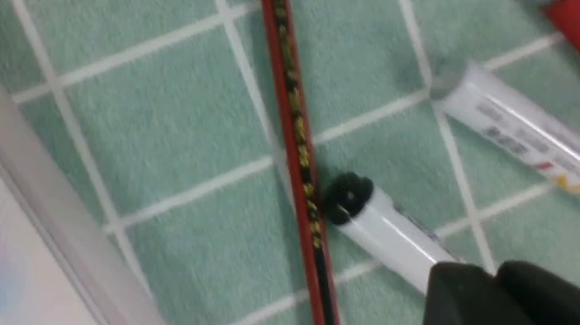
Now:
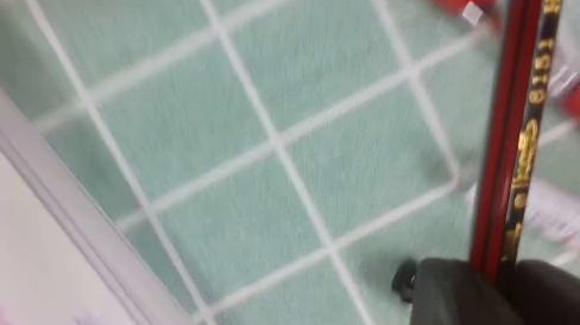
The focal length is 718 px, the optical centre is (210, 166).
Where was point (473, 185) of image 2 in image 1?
[446, 96]
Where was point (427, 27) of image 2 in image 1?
out of view
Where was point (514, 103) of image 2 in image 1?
moved
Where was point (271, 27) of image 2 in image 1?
out of view
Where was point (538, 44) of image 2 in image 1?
moved
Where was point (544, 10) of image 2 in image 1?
moved
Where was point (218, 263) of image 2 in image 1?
[138, 163]
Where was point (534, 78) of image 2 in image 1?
moved
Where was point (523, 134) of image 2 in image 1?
moved
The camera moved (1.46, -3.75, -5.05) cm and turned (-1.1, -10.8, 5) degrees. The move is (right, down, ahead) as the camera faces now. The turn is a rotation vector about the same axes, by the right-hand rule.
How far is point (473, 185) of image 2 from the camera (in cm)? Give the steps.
Same point in image 1: (446, 96)
Lens distortion: small
Without the rotation = (446, 96) rotated by (1.1, 10.8, -5) degrees = (600, 47)
Disparity in y = 47 - 185 = -138 px
Pixels from centre = 47 - 166 = -119 px
Depth = (focal length × move down - pixels from centre × move ahead) / disparity = (718 × (-3.75) - (-119) × (-5.05)) / (-138) = (-2692.5 - 600.95) / (-138) = -3293.45 / (-138) = 23.9 cm
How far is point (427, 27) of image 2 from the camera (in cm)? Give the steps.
Same point in image 1: out of view, so can't triangulate
Depth by eye ≈ 23.3 cm
